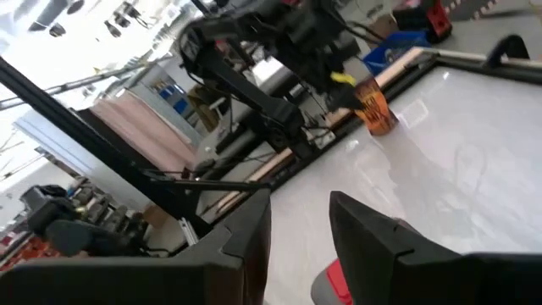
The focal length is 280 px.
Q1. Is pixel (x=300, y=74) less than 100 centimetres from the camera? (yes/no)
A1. Yes.

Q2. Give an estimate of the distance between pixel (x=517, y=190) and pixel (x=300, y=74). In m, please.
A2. My estimate is 0.35 metres.

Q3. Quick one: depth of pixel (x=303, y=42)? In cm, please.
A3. It's about 44 centimetres away.

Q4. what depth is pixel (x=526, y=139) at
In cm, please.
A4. Approximately 37 centimetres.

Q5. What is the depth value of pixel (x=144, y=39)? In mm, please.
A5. It's 4139 millimetres away.

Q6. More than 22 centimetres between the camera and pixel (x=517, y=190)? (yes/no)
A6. Yes.

